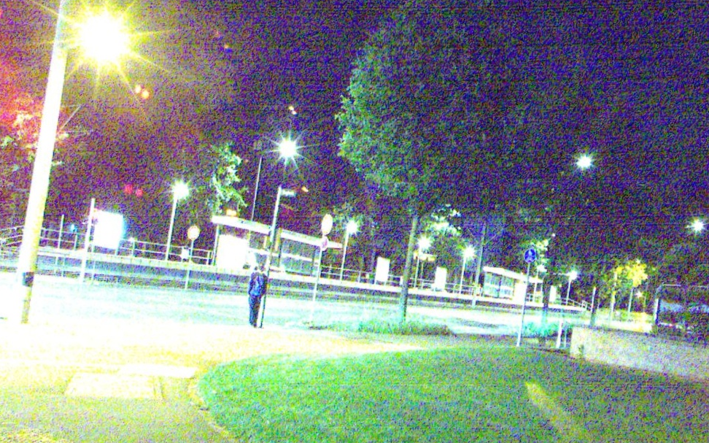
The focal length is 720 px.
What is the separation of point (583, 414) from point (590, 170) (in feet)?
105

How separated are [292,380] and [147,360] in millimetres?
2817

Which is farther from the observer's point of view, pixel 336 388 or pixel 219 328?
pixel 219 328

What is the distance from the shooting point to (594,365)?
8.05m

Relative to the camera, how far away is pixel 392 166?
91.3 feet

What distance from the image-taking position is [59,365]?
360 inches

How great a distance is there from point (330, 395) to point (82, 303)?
15533mm

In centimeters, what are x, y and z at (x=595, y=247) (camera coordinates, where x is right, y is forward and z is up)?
(1226, 3604, -126)

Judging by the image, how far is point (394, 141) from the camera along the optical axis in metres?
23.6

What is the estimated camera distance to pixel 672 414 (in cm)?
607

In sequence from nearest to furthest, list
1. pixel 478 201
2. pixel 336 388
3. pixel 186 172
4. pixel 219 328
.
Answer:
pixel 336 388, pixel 219 328, pixel 478 201, pixel 186 172

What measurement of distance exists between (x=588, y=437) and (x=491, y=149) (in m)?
18.0

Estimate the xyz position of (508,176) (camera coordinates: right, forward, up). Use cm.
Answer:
(520, 2435, 143)

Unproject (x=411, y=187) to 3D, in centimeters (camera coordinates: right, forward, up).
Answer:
(192, 2432, 106)

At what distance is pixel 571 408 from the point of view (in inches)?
247

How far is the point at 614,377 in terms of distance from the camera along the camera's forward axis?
705cm

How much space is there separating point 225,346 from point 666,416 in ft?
28.6

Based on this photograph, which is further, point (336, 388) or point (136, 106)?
point (136, 106)

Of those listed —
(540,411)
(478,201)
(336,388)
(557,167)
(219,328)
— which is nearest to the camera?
(540,411)

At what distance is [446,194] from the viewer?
2400 cm

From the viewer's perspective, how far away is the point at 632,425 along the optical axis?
584 centimetres

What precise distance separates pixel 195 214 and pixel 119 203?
19728 millimetres

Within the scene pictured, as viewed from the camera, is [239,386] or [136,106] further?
[136,106]
